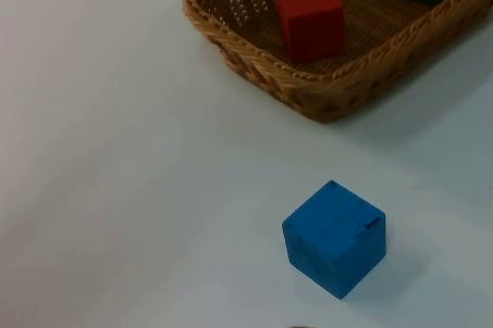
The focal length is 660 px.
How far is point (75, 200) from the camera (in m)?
0.519
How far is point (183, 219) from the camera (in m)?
0.500
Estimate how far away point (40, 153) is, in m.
0.555
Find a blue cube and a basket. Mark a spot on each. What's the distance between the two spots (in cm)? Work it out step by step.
Blue cube: pixel (335, 238), depth: about 42.0 cm
Basket: pixel (325, 87), depth: about 49.3 cm
Gap across the image: about 10.8 cm
Depth gap = 49.3 - 42.0 = 7.3 cm
Distance = sqrt(gap across the image^2 + depth gap^2) = sqrt(10.8^2 + 7.3^2) = 13.0 cm
